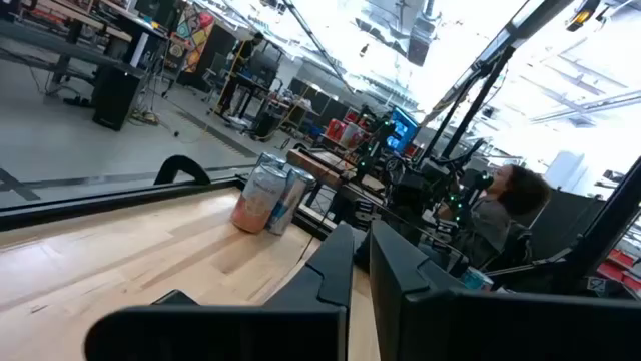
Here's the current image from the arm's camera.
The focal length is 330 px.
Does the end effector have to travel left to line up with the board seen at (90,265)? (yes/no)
yes
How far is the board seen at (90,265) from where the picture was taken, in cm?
Approximately 34.4 cm.
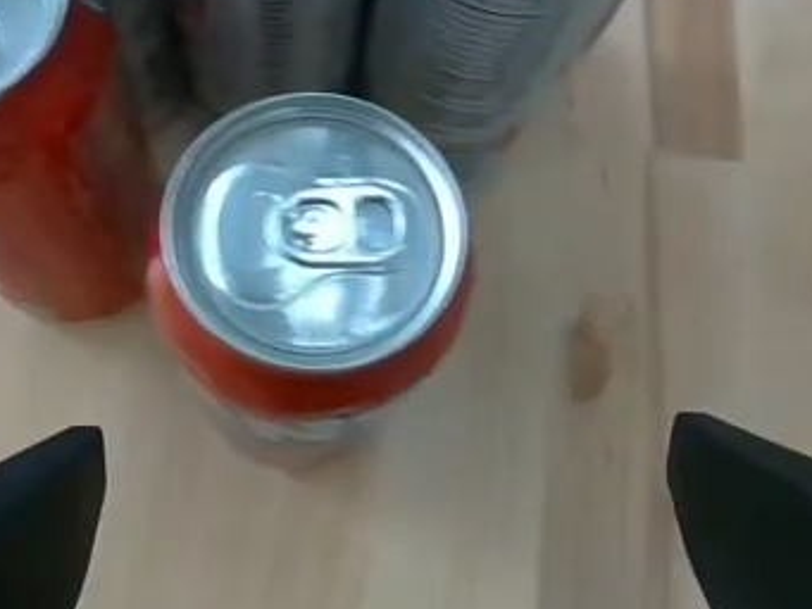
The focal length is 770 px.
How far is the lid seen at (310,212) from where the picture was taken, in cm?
Approximately 14.1 cm.
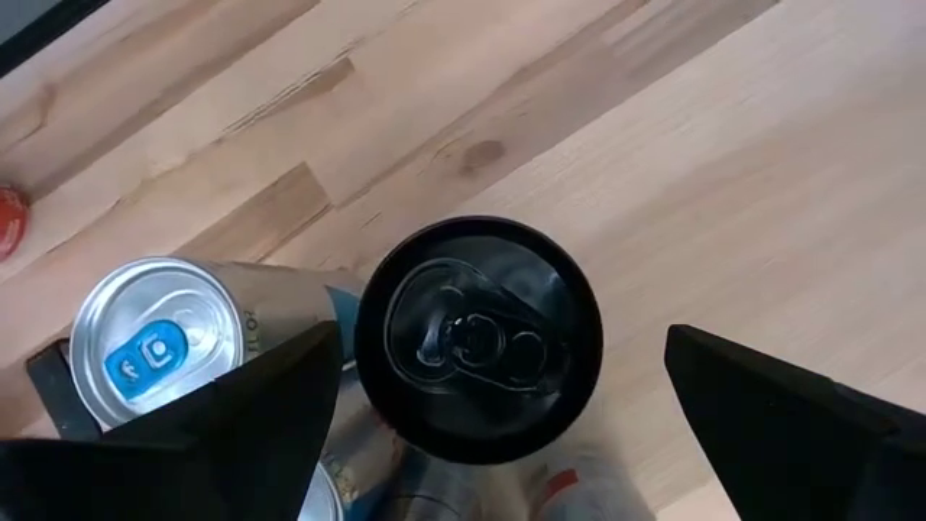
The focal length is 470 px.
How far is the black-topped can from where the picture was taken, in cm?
Approximately 10.4 cm.
